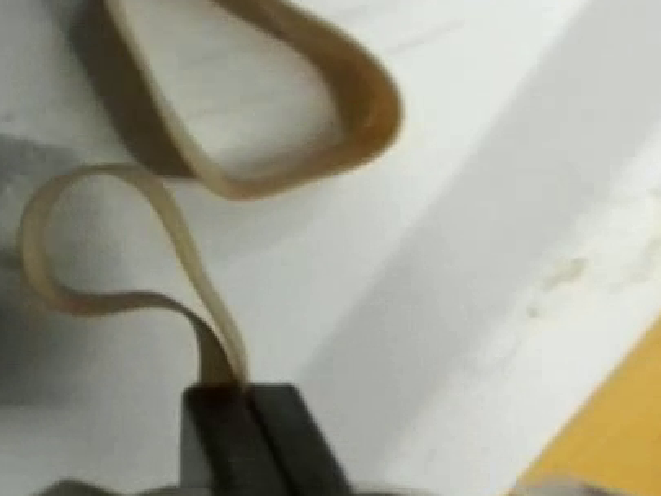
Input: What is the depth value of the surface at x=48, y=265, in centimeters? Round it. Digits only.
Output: 19
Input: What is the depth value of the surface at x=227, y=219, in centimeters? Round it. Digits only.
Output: 20
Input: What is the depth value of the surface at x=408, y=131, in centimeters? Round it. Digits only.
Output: 20
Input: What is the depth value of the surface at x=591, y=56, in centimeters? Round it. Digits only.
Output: 21
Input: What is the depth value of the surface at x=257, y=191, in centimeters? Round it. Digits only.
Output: 19
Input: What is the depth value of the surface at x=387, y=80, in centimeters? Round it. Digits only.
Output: 19
